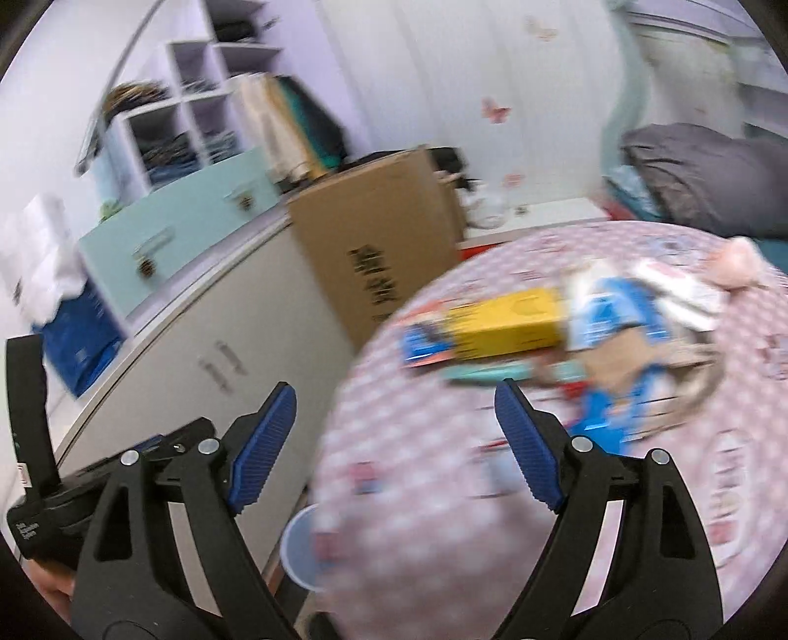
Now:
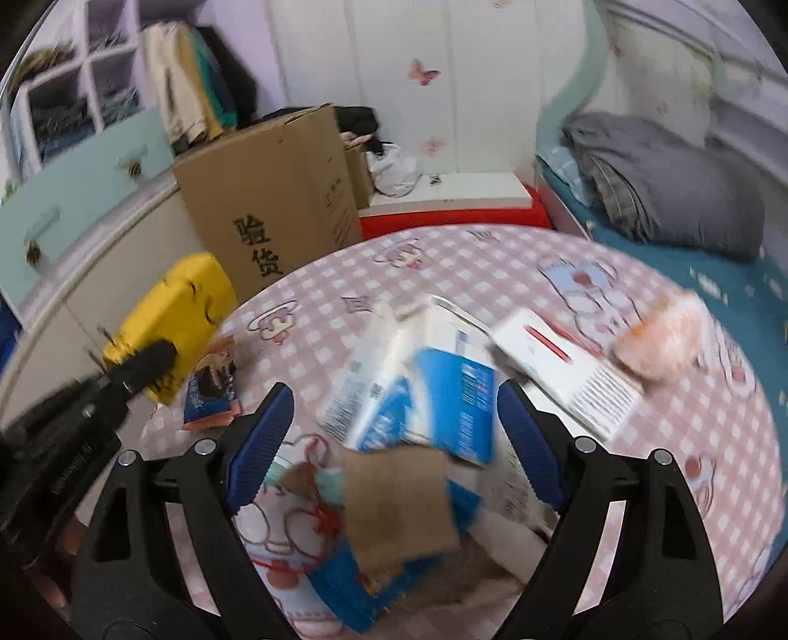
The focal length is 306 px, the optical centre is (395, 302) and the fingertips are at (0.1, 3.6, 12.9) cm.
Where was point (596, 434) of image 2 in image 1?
[709, 313]
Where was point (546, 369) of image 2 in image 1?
[670, 284]
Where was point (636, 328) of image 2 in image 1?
[712, 257]
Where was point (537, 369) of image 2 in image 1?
[665, 284]
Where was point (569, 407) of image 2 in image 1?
[690, 301]
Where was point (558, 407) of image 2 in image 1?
[683, 305]
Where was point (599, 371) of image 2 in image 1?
[699, 282]
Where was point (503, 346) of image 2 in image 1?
[641, 277]
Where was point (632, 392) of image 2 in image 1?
[722, 294]
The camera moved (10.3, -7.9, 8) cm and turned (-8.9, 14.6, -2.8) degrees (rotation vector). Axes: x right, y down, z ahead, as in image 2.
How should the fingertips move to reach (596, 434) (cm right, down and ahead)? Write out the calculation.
Match in image 1: (709, 313)
Lens distortion: too large to triangulate
Depth ≈ 12.9 cm
Right of the camera ≈ 11.1 cm
Down from the camera ≈ 7.3 cm
Offset = (right, down, depth) − fingertips = (11.1, 7.3, 12.9) − (0.1, 3.6, 12.9) = (11.0, 3.7, 0.0) cm
If I closed now, would that point be between the fingertips? no
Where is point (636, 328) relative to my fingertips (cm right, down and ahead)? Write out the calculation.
Match in image 1: (712, 257)
Lens distortion: too large to triangulate
Depth ≈ 15.6 cm
Right of the camera ≈ 16.1 cm
Down from the camera ≈ 1.7 cm
Offset = (right, down, depth) − fingertips = (16.1, 1.7, 15.6) − (0.1, 3.6, 12.9) = (16.0, -1.9, 2.7) cm
If I closed now, would that point be between the fingertips? no
